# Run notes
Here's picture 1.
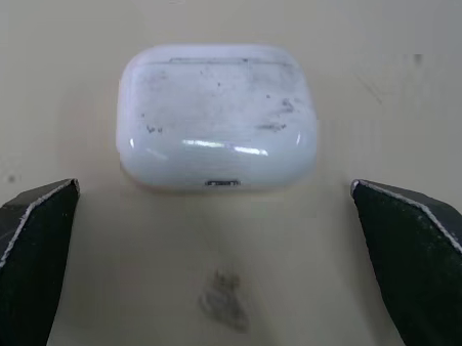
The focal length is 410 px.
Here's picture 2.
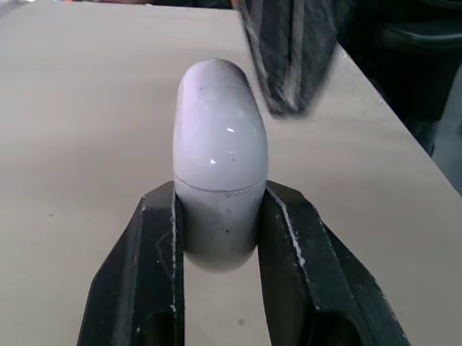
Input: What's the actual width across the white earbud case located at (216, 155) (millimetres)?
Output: 19 mm
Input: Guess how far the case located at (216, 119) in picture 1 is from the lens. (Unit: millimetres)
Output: 96 mm
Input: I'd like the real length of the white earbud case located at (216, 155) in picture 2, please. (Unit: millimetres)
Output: 48 mm
